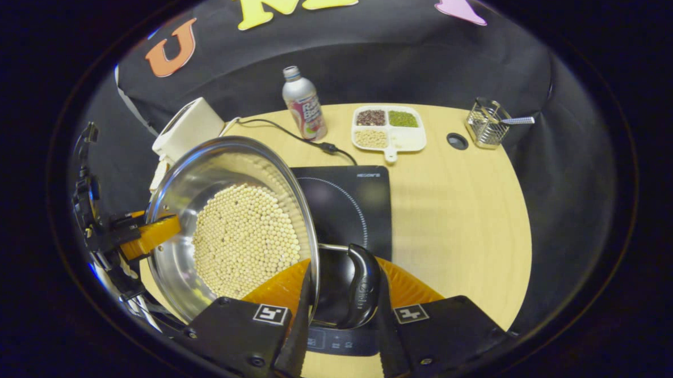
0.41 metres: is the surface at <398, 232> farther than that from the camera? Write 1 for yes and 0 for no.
0

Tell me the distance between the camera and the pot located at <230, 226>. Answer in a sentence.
The range from the camera to the pot located at <230, 226> is 0.198 metres.

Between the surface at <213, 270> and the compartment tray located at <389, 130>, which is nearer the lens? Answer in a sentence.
The nearer to the camera, of the compartment tray located at <389, 130> and the surface at <213, 270>, is the surface at <213, 270>.

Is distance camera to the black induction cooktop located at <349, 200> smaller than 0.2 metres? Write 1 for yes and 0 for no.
0

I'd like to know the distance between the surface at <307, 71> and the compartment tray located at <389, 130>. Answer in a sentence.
In the real scene, the surface at <307, 71> and the compartment tray located at <389, 130> are separated by 0.340 metres, point to point.

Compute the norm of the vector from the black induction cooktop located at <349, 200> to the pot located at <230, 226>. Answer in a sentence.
A string stretched from the black induction cooktop located at <349, 200> to the pot located at <230, 226> would measure 0.165 metres.

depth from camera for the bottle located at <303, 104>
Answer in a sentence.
The camera depth at the bottle located at <303, 104> is 0.301 metres.

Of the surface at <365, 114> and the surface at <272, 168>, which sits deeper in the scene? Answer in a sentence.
Of the surface at <365, 114> and the surface at <272, 168>, the one farther from the camera is the surface at <365, 114>.

